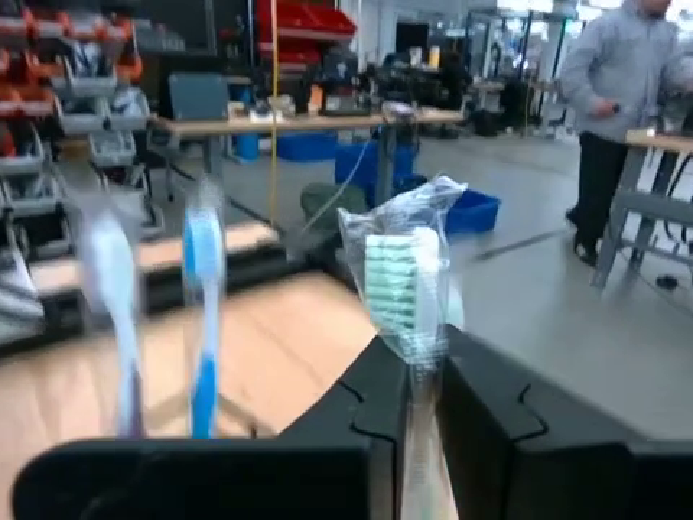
Where along the depth axis is the wrapped green toothbrush at (x=406, y=291), counting from the camera?
(a) 180 millimeters
(b) 96 millimeters
b
Is the spot at (x=153, y=129) located more distant from the camera compared to the spot at (x=0, y=474)?
(a) Yes
(b) No
a
How much distance separates the camera from the spot at (x=487, y=304)?
(a) 1252 millimeters
(b) 2264 millimeters
b
